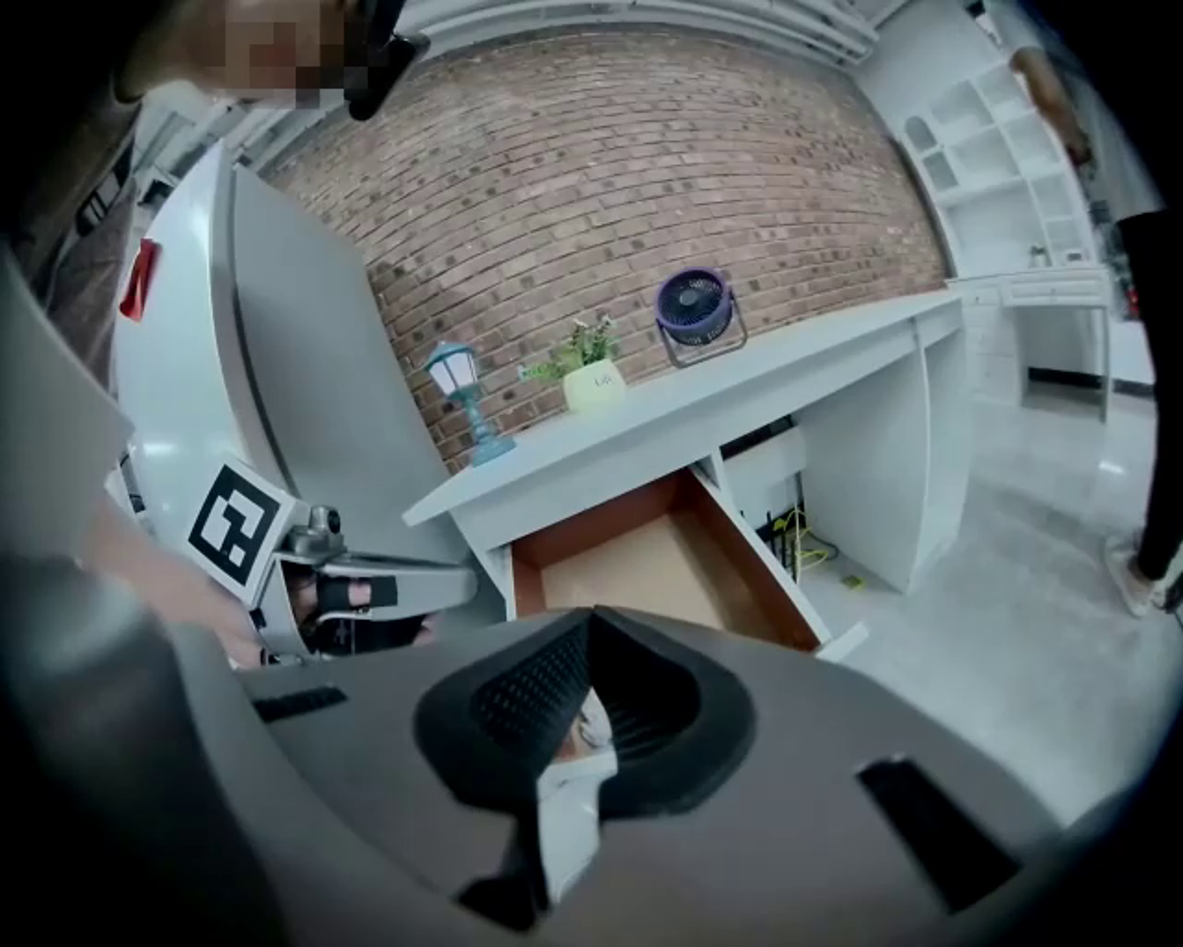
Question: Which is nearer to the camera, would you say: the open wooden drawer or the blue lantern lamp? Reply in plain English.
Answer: Weighing the open wooden drawer against the blue lantern lamp for camera distance, the nearer is the blue lantern lamp.

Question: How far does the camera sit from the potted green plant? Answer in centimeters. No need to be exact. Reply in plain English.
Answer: Measured from the camera, the potted green plant is 52 cm away.

